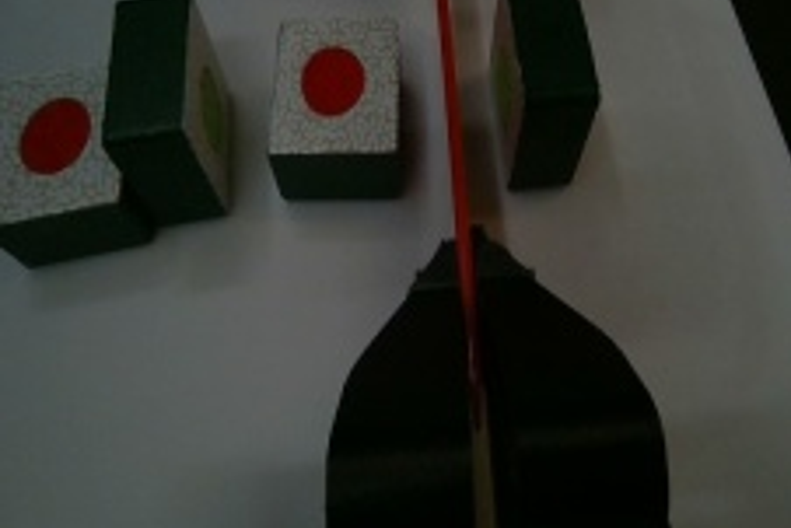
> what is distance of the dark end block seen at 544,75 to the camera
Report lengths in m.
0.138m
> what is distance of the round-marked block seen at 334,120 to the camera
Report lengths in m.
0.147m
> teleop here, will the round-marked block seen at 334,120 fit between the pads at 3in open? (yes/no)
Yes
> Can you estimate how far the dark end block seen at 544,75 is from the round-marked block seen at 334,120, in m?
0.057m
